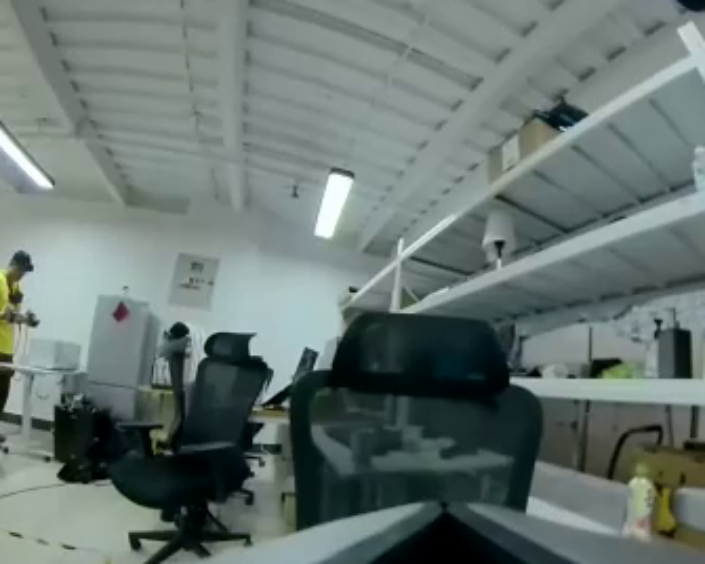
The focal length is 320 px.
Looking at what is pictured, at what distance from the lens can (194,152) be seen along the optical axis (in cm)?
286.6

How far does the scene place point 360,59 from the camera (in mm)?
1802

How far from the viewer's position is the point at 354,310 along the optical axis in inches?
152.68

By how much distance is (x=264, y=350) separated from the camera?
3.541 m

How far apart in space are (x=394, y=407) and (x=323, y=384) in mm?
145

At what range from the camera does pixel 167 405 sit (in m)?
2.679

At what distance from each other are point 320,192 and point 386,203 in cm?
68.4

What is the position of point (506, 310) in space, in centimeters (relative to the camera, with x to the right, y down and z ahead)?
(77.9, 12.8, 147.1)

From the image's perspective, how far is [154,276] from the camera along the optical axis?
11.081 ft

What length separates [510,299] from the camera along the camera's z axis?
1272 mm

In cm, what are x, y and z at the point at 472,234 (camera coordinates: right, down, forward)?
(61.9, -26.7, 158.8)

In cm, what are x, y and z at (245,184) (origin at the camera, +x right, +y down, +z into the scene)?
(-112.2, -102.3, 334.4)

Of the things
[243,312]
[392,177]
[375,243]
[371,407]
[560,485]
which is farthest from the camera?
[375,243]

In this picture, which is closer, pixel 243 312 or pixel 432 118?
pixel 432 118

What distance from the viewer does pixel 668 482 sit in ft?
1.249

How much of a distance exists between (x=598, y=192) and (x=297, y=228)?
3.451 metres

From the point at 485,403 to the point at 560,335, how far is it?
2288 mm

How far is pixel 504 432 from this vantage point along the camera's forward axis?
0.489 m

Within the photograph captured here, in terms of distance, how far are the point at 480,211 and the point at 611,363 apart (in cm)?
86.2

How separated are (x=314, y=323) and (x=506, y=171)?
3.016 meters

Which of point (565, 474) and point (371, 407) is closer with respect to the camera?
point (371, 407)

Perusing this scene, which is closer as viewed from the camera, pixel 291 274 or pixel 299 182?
pixel 299 182

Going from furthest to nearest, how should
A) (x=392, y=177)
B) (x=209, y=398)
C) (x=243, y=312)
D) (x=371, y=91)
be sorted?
(x=243, y=312), (x=392, y=177), (x=371, y=91), (x=209, y=398)
